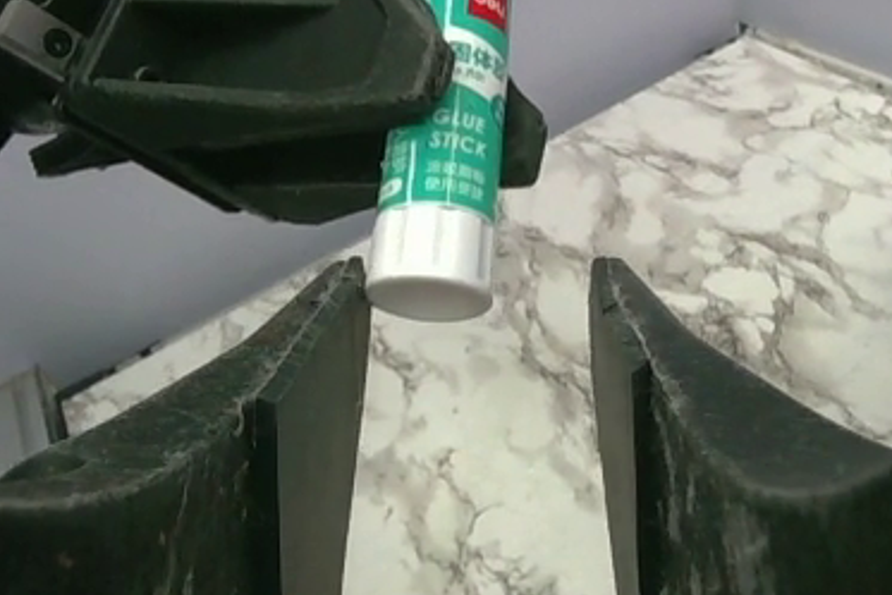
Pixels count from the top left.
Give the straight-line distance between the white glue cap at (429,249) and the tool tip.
1.4 centimeters
